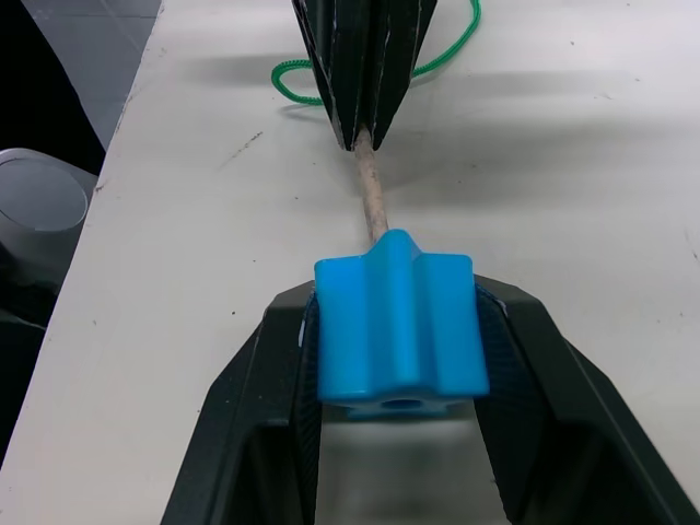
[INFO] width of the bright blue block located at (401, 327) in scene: 0.030 metres.
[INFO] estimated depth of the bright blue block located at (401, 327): 0.073 metres.
